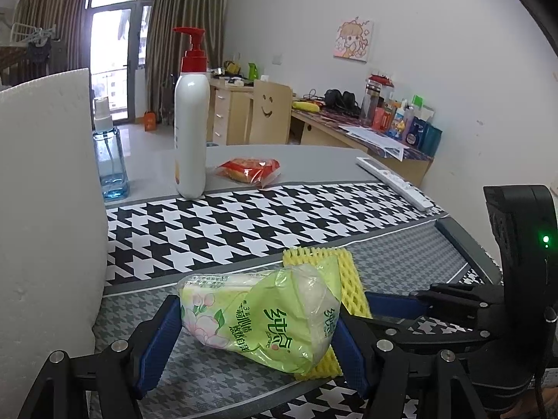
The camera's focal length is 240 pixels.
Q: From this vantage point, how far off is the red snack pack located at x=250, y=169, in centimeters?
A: The camera is separated from the red snack pack located at x=250, y=169 by 30.9 cm.
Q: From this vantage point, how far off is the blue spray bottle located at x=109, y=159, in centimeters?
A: The camera is separated from the blue spray bottle located at x=109, y=159 by 22.9 cm.
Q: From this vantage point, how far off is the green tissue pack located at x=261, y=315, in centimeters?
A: The camera is separated from the green tissue pack located at x=261, y=315 by 9.5 cm.
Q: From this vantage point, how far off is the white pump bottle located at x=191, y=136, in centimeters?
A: The camera is separated from the white pump bottle located at x=191, y=136 by 22.3 cm.
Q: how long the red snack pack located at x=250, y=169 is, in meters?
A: In the real world, the longest dimension of the red snack pack located at x=250, y=169 is about 0.088 m.
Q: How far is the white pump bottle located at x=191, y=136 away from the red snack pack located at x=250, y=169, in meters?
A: The estimated distance from the red snack pack located at x=250, y=169 to the white pump bottle located at x=191, y=136 is 0.105 m.
